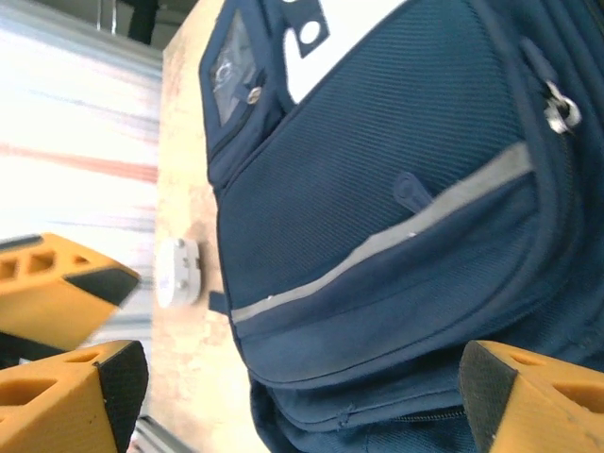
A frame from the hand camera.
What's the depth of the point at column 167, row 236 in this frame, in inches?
That's 25.5 inches.
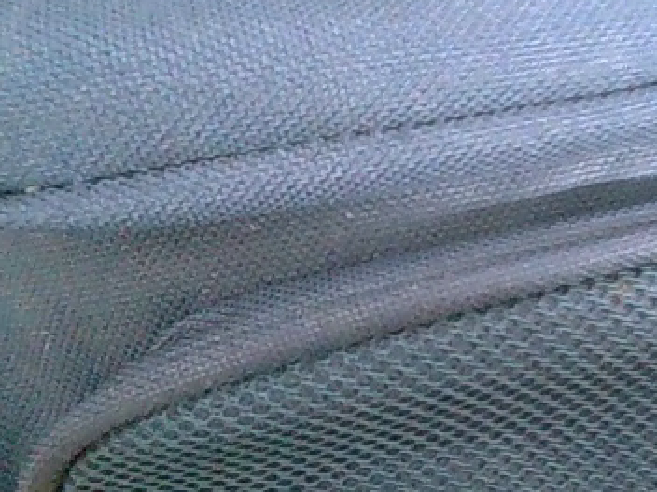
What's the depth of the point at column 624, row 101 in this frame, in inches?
That's 3.8 inches.
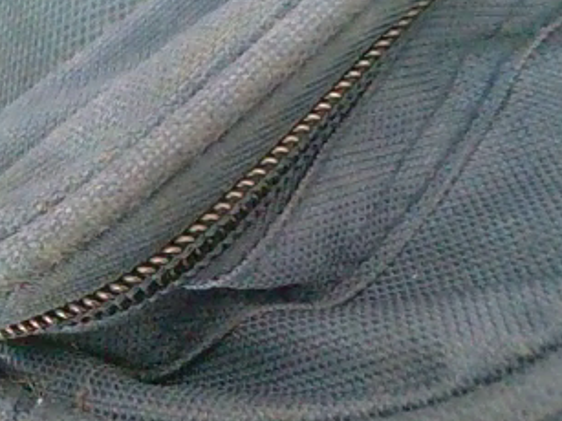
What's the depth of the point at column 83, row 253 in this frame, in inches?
That's 3.0 inches.
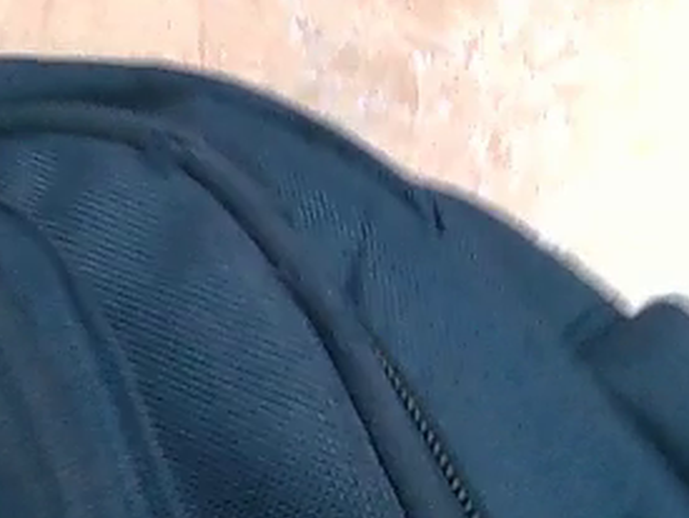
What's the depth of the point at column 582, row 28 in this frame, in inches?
That's 10.7 inches.
